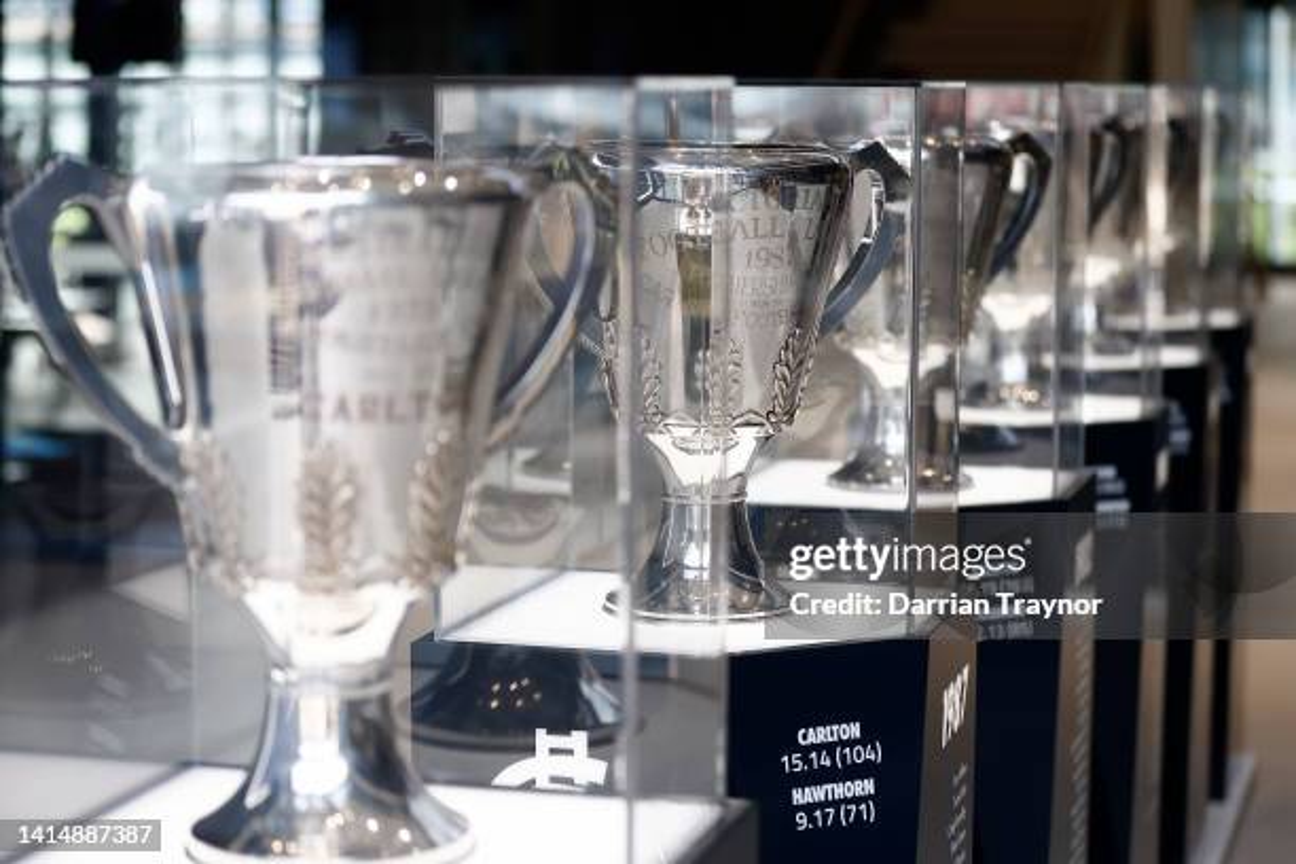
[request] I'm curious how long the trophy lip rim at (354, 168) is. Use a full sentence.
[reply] At full length, the trophy lip rim at (354, 168) measures close to 252 millimeters.
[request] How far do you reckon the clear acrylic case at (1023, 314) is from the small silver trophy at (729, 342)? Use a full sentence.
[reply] As the crow flies, the clear acrylic case at (1023, 314) to the small silver trophy at (729, 342) is 1188 millimeters.
